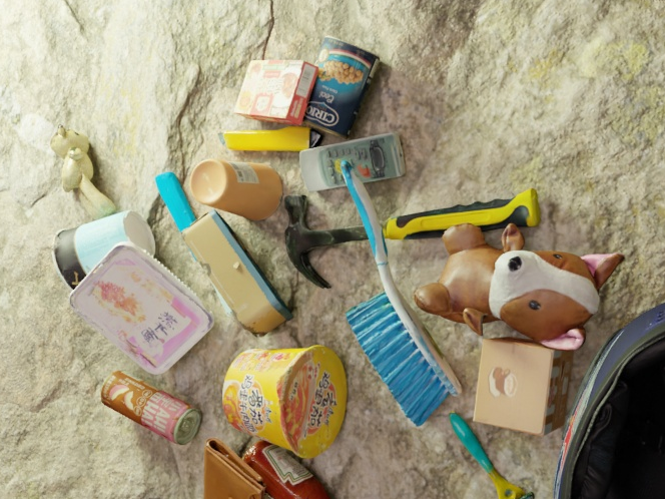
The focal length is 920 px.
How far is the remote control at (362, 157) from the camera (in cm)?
116.0
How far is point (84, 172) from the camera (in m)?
1.351
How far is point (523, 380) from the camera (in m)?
0.970
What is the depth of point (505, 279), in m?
0.924
